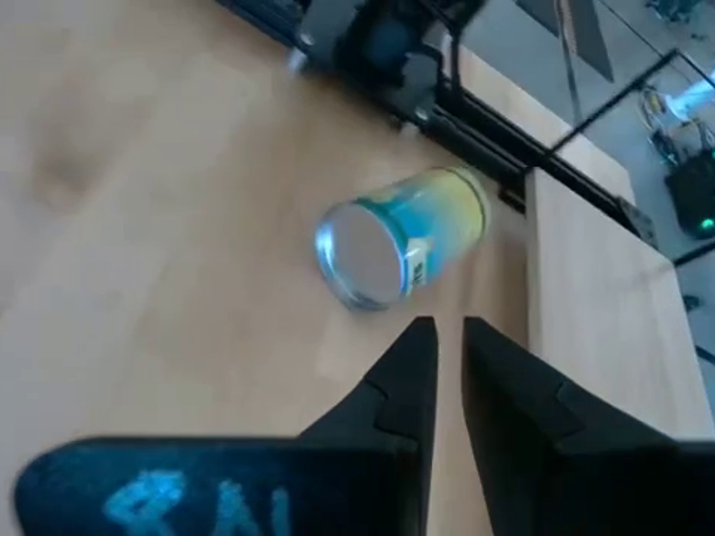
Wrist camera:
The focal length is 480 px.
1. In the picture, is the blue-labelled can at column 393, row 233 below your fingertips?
No.
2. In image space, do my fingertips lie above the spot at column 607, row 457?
Yes.
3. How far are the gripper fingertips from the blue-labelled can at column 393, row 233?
Approx. 16 centimeters.
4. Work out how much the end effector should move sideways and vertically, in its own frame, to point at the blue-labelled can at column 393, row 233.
1 centimeter left; 2 centimeters down.
